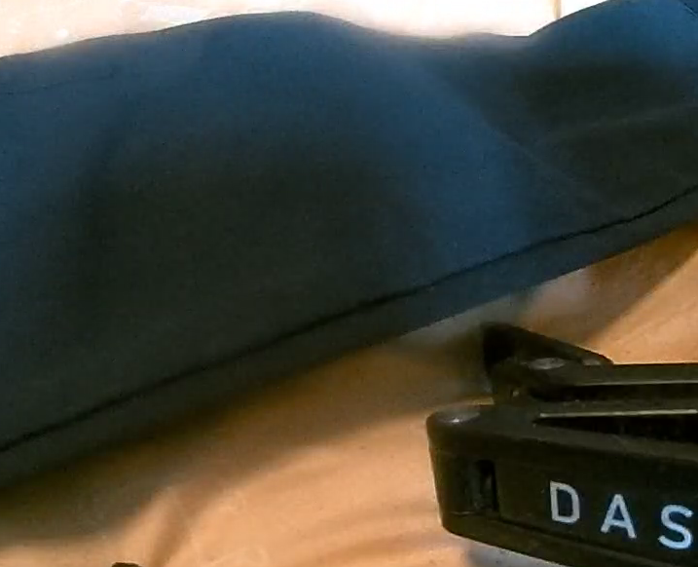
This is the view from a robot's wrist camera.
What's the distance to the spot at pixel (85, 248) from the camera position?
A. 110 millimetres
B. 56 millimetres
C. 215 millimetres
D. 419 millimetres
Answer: A
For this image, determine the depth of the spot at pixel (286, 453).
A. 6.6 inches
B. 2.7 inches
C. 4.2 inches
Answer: C
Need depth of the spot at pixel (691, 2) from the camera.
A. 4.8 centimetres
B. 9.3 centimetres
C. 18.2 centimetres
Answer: C
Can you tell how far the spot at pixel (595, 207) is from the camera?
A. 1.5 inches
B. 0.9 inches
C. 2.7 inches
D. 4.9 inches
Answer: D
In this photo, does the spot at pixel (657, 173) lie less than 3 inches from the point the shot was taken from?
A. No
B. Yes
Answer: A
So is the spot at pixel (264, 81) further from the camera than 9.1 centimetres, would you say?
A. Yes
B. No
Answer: A
